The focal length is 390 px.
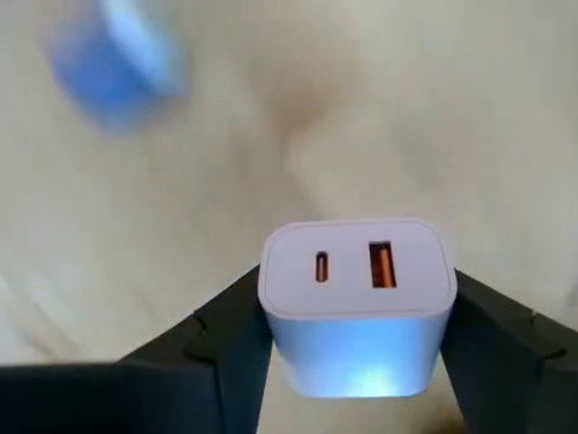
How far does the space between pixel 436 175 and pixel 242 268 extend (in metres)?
0.102

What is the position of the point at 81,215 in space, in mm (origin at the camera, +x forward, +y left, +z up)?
(190, 97, 1)

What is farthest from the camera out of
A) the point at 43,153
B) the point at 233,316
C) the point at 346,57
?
the point at 43,153

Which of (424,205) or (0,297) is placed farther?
(0,297)

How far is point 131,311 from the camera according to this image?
0.204m

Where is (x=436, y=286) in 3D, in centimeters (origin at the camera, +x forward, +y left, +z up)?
(8.0, -3.1, -1.5)

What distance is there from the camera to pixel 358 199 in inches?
7.08

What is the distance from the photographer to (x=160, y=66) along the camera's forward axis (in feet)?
0.529

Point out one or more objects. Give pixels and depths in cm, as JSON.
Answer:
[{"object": "pale lilac-white block", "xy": [357, 289], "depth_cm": 8.3}]

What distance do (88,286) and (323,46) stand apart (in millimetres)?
159

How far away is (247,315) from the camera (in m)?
0.076

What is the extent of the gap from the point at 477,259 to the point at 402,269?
12.1cm

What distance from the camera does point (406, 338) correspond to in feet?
0.272

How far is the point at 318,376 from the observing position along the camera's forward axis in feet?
0.321

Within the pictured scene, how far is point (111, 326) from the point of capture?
20.6 cm

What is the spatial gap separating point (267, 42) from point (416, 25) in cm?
6.2

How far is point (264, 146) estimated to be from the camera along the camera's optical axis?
176 millimetres

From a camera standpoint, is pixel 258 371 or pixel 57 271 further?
pixel 57 271
